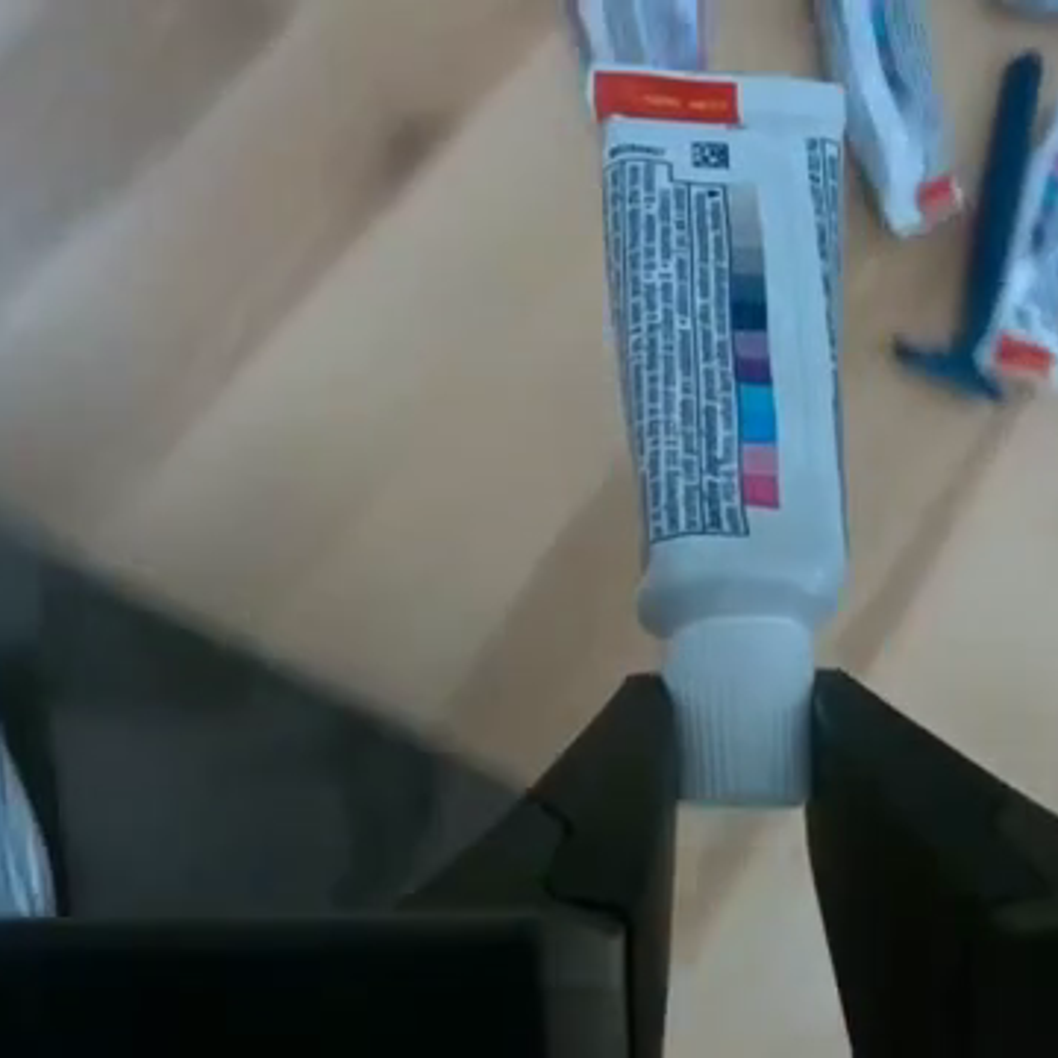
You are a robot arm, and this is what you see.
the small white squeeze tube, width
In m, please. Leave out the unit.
0.029

